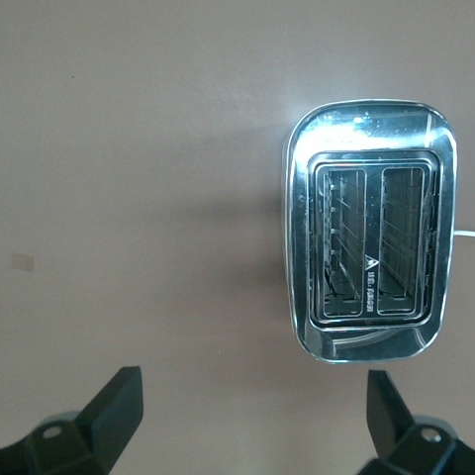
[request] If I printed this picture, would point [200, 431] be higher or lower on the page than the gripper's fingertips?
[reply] lower
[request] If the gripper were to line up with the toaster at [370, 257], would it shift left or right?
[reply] right
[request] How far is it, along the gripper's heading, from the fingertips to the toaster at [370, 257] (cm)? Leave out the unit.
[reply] 19.6
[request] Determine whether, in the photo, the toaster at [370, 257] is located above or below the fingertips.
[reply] above
